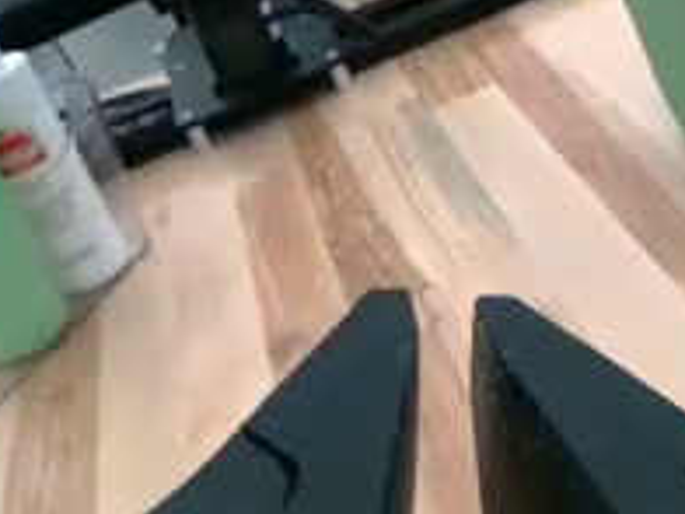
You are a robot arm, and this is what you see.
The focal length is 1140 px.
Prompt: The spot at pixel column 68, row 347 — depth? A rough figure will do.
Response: 62 centimetres

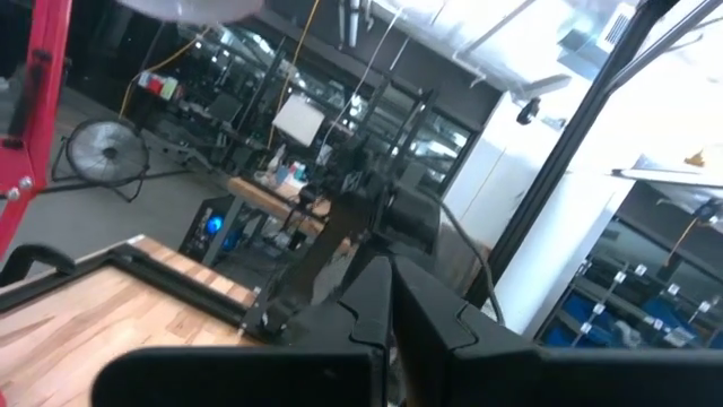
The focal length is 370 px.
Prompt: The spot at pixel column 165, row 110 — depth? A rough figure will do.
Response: 394 centimetres

